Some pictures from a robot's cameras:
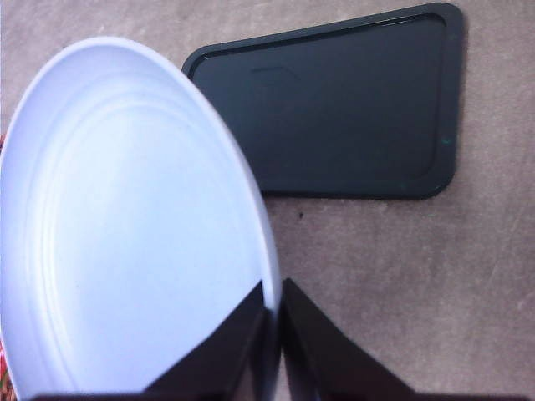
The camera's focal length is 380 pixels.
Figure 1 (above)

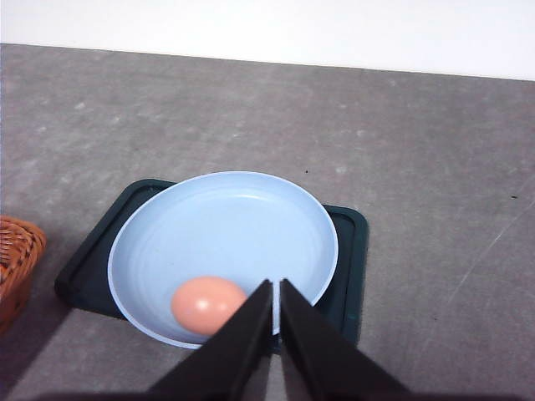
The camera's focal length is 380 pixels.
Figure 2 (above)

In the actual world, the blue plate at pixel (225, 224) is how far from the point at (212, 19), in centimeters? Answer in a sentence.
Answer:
The distance of the blue plate at pixel (225, 224) from the point at (212, 19) is about 43.9 cm.
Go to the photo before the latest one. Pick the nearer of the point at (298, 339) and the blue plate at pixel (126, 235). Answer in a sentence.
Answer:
Comparing how far the point at (298, 339) and the blue plate at pixel (126, 235) are from the camera, the nearer is the point at (298, 339).
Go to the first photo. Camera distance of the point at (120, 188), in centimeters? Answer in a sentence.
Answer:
The point at (120, 188) sits 18.0 cm from the camera.
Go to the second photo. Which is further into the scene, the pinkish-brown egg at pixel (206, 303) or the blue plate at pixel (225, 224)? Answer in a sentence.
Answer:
Ranking the pinkish-brown egg at pixel (206, 303) and the blue plate at pixel (225, 224) by depth, the farther comes out as the blue plate.
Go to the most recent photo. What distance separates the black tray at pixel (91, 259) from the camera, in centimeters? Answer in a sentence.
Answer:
The camera is separated from the black tray at pixel (91, 259) by 36.3 cm.
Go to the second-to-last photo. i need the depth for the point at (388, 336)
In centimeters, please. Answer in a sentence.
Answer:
The estimated depth of the point at (388, 336) from the camera is 22.8 cm.
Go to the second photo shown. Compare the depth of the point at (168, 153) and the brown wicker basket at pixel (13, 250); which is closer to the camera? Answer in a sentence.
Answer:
For the point at (168, 153) versus the brown wicker basket at pixel (13, 250), closer to the camera is the brown wicker basket at pixel (13, 250).
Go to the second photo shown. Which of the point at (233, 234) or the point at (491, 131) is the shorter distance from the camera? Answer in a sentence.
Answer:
Of the point at (233, 234) and the point at (491, 131), the one in front from the camera's view is the point at (233, 234).
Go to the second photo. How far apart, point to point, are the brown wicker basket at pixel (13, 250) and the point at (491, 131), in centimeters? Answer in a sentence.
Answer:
The direct distance between the brown wicker basket at pixel (13, 250) and the point at (491, 131) works out to 55.8 cm.
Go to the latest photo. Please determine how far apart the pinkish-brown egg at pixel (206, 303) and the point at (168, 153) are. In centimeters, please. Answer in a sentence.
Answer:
distance from the pinkish-brown egg at pixel (206, 303) to the point at (168, 153) is roughly 26.5 cm
